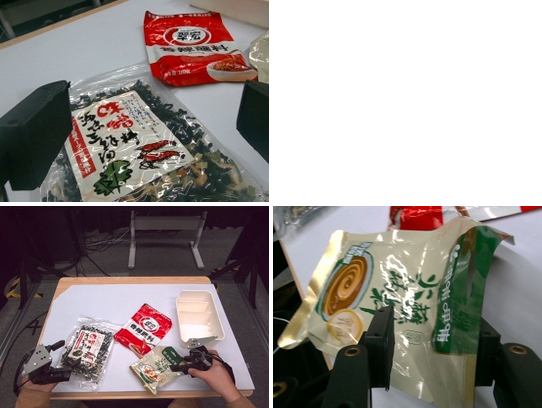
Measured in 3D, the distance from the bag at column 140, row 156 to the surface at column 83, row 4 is 199.0 centimeters.
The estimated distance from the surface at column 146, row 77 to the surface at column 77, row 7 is 184.2 centimeters.
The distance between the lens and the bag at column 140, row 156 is 19.3 centimeters.
